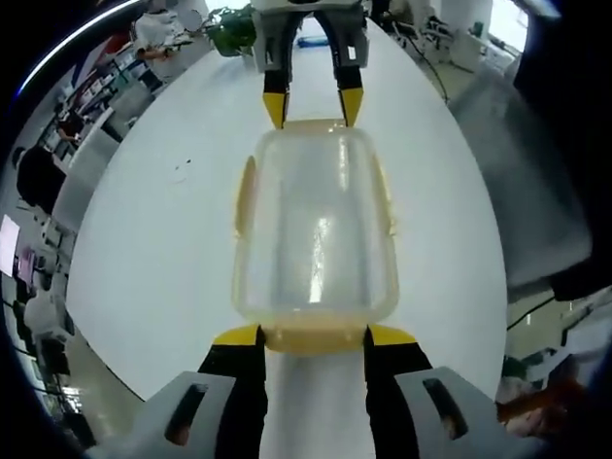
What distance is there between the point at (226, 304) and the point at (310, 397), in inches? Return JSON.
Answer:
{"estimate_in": 6.4}
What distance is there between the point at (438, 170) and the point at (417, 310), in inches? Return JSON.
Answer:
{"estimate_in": 9.0}
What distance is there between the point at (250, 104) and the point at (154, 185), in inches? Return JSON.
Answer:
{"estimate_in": 11.9}
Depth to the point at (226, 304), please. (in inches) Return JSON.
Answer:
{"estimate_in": 9.9}
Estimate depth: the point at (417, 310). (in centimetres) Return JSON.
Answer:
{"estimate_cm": 21.2}
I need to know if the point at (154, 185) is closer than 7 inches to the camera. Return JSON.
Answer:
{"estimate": false}
